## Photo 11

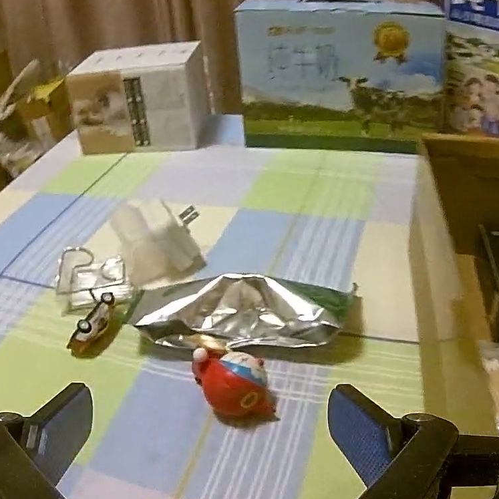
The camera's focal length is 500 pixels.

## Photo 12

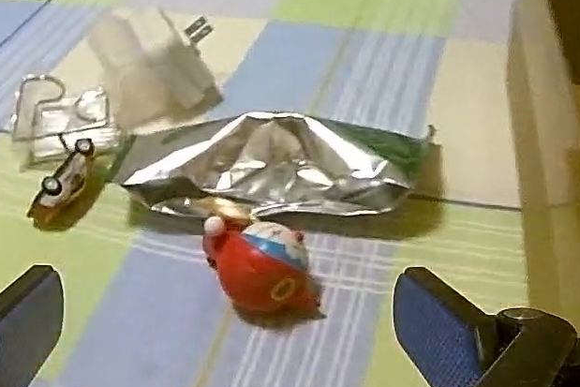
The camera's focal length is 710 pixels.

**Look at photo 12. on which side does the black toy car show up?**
left

